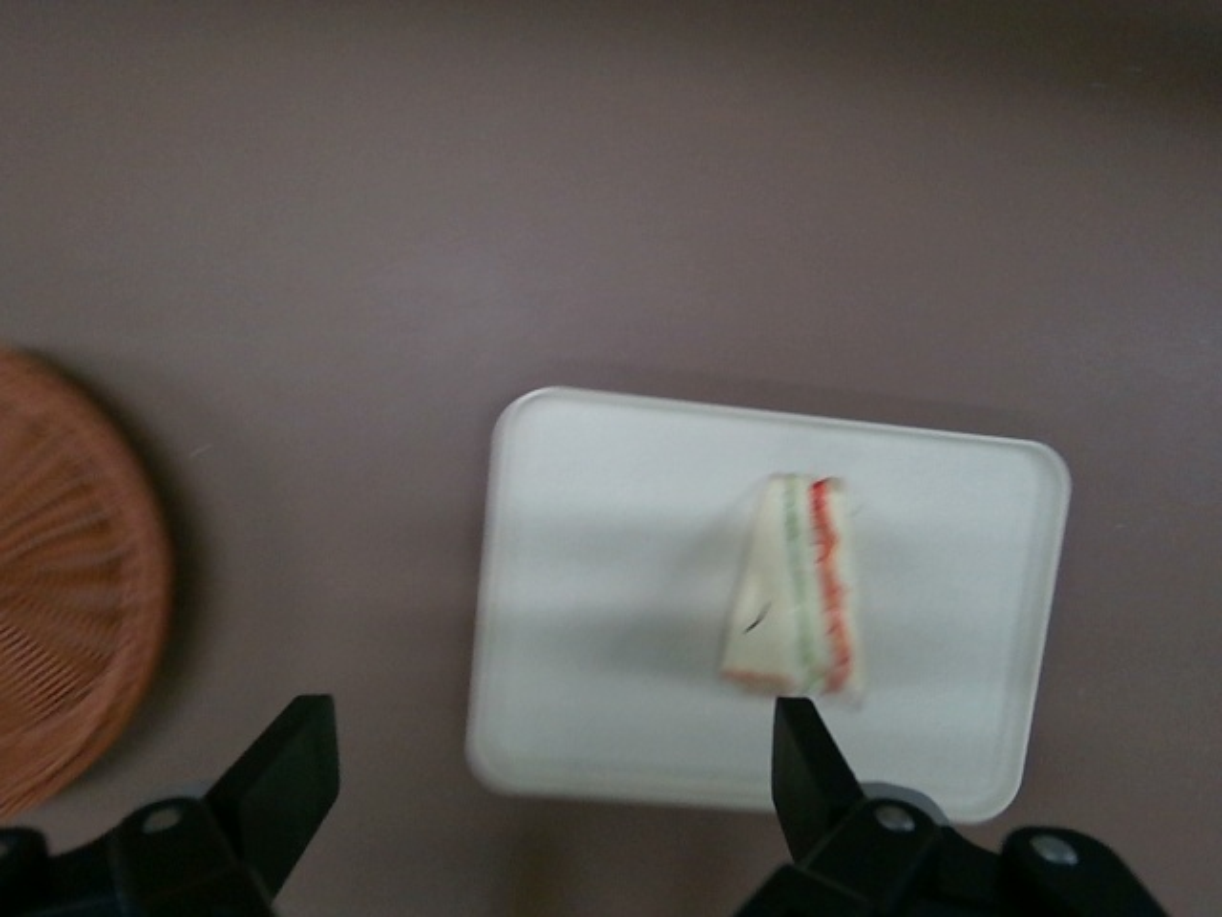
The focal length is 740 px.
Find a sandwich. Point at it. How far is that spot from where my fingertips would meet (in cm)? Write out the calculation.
Where the fingertips would meet: pixel (561, 706), depth ≈ 16.3 cm
Sandwich: pixel (799, 585), depth ≈ 49.1 cm
Forward = object depth − fingertip depth = 49.1 − 16.3 = 32.8 cm
Right of the fingertips ≈ 13.3 cm
Down from the fingertips ≈ 2.5 cm
Total distance = √(forward² + right² + down²) = √(32.8² + 13.3² + 2.5²) = 35.5 cm
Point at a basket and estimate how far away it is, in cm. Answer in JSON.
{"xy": [67, 574], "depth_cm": 45.6}
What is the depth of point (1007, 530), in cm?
49.5
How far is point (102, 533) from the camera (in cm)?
45.2
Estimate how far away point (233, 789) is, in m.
0.113
